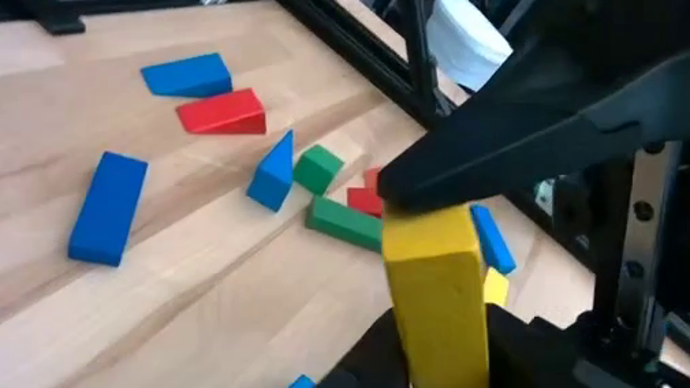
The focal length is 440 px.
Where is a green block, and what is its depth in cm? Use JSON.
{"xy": [320, 164], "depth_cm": 34.5}
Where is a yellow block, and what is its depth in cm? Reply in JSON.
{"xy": [433, 261], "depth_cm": 7.0}
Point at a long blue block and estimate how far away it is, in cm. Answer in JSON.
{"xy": [493, 246], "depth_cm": 42.6}
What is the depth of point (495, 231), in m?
0.444
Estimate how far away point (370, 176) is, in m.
0.403
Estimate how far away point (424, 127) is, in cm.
52.8
